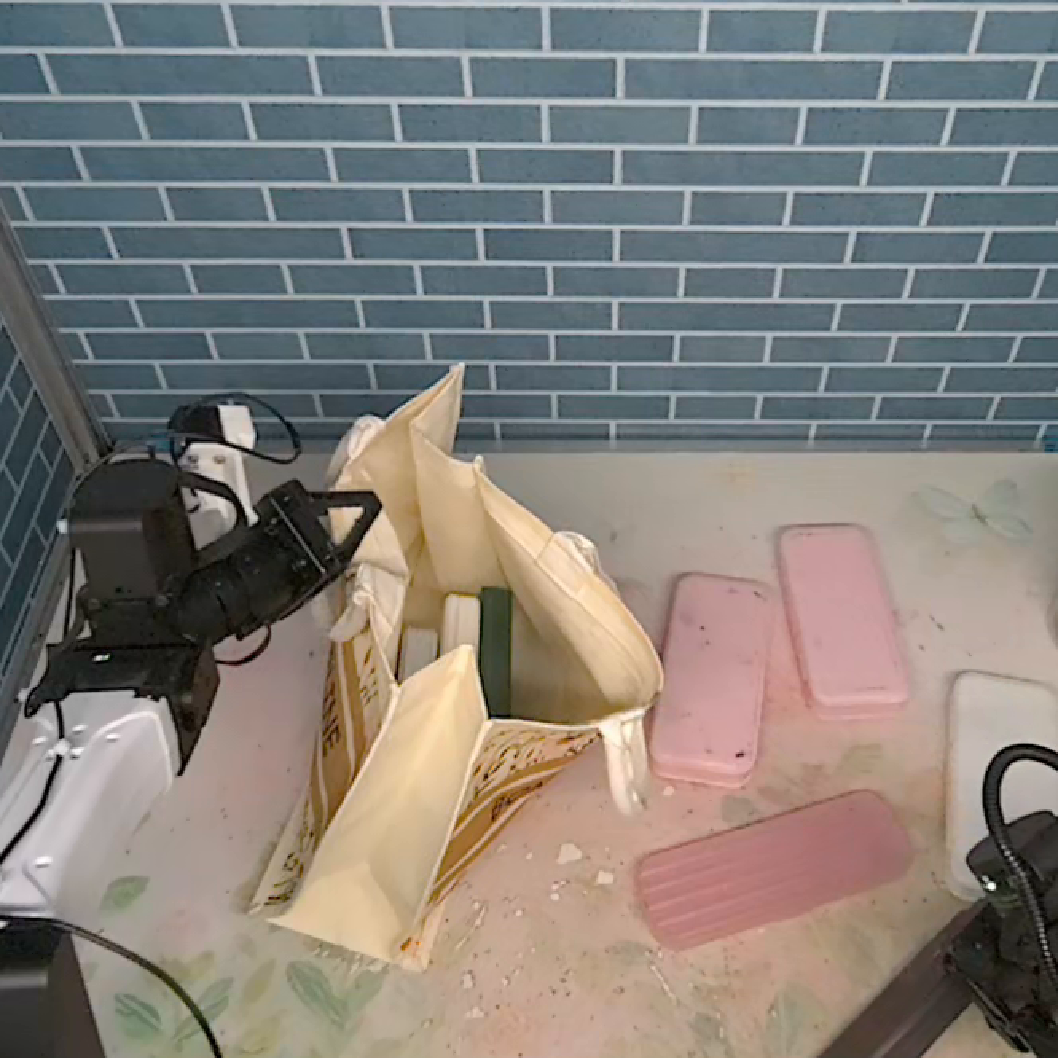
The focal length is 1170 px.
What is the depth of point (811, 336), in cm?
116.4
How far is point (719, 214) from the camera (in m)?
1.053
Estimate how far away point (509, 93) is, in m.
0.970
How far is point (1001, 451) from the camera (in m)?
1.252
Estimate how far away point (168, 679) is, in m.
0.628
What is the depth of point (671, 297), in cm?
112.4
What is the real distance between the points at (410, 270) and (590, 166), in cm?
20.4
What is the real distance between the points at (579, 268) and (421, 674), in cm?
52.7
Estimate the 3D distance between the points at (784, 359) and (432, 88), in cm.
43.4
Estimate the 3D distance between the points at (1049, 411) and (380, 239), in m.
0.713
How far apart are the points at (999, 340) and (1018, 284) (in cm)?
7.0
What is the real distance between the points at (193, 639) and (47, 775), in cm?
14.3
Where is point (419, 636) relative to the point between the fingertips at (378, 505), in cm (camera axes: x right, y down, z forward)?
0.8, 10.3, 13.2
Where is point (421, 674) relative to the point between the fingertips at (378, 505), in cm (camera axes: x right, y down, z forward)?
5.1, 10.7, -12.9
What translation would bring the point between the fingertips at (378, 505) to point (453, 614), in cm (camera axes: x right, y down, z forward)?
3.4, 8.5, 15.0
